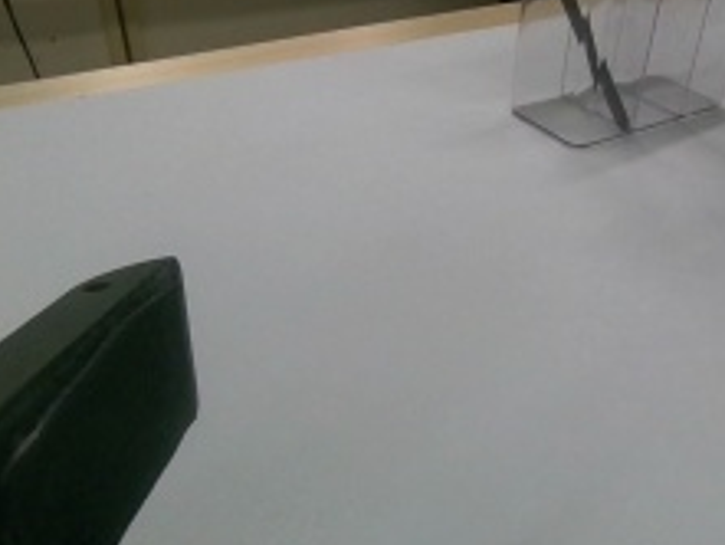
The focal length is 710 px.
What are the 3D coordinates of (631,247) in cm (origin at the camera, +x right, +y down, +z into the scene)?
(11.4, -1.0, 29.1)

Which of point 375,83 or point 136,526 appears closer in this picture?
point 136,526

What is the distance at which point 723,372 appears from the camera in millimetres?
231

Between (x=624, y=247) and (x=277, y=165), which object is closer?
(x=624, y=247)

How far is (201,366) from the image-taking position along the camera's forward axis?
0.24 metres

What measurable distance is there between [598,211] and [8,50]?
1336 mm

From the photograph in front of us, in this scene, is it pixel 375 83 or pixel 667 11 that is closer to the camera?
pixel 667 11

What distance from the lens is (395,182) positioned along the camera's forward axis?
0.34m

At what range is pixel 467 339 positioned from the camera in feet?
0.82

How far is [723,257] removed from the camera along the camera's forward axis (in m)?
0.28

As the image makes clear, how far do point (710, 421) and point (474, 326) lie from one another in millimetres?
85

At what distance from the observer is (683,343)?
0.798 feet

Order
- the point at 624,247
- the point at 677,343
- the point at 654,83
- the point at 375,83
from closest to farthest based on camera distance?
the point at 677,343 < the point at 624,247 < the point at 654,83 < the point at 375,83

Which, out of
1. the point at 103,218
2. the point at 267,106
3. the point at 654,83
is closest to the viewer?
the point at 103,218

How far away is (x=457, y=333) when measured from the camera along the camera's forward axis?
0.825ft

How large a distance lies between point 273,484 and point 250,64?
1.214ft

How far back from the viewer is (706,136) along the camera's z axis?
0.38 metres

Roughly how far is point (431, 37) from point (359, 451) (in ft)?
1.36

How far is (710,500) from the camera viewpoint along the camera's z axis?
0.19 metres

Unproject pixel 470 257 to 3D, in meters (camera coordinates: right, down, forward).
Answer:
(0.045, -0.006, 0.287)

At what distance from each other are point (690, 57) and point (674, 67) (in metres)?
0.01

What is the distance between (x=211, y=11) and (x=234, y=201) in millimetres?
1316

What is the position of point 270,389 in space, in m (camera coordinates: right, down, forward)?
(-0.028, 0.037, 0.234)
